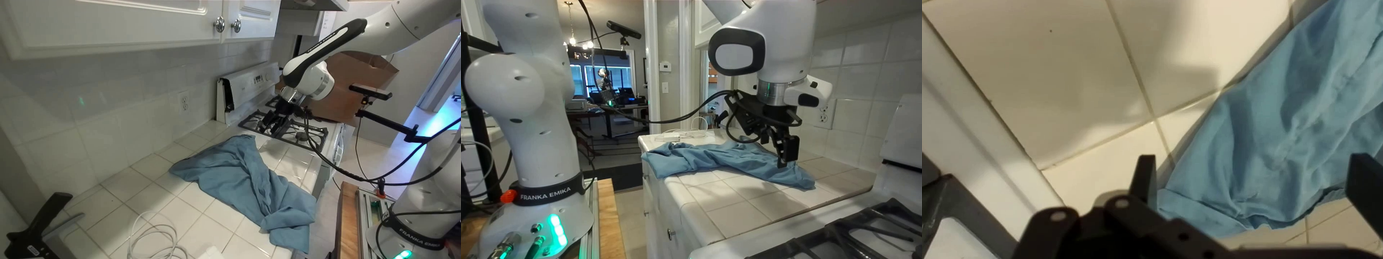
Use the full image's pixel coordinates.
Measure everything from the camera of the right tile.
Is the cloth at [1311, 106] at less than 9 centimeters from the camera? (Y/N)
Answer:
N
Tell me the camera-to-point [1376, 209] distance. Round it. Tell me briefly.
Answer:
Close to 13 centimeters.
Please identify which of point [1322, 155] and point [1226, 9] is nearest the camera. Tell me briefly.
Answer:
Should be point [1226, 9].
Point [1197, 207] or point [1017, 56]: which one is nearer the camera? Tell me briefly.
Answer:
Should be point [1017, 56].
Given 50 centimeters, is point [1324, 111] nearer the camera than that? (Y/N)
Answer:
Y
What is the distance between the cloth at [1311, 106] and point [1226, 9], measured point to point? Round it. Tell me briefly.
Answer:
Estimated: 8 centimeters.
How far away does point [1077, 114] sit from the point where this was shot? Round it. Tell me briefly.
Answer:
Depth: 22 centimeters.
